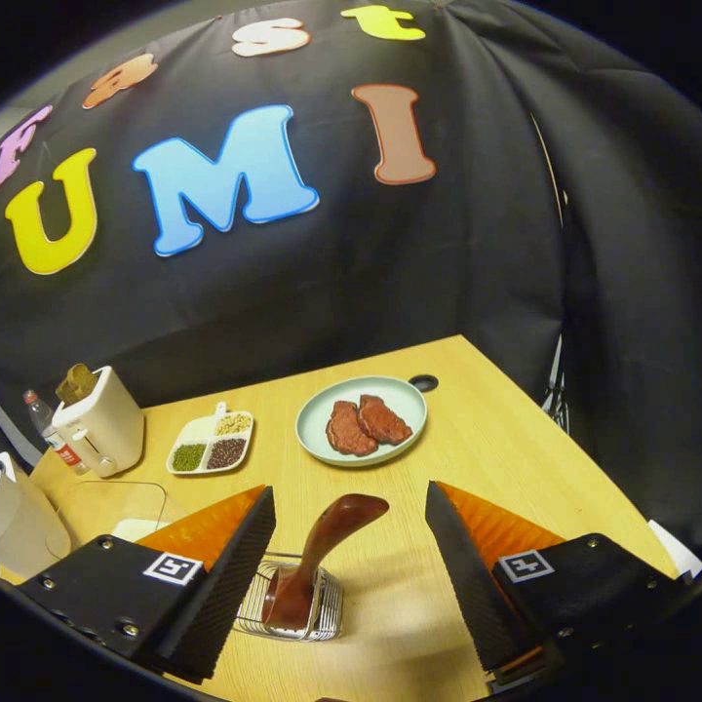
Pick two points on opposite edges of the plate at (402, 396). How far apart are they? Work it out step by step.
True size ≈ 19.0 cm
Edges: (297, 438), (425, 406)
Size in pixels = √((425 − 297)² + (438 − 406)²) = 132 px
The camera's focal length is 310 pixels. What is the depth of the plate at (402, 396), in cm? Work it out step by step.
Distance from the camera = focal length × true size / size in pixels = 310 × 19.0 / 132 = 44.6 cm
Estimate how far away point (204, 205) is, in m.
0.489
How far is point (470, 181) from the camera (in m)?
0.534
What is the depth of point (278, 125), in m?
0.437
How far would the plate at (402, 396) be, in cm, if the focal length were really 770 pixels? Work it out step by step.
Distance from the camera = focal length × true size / size in pixels = 770 × 19.0 / 132 = 110.8 cm
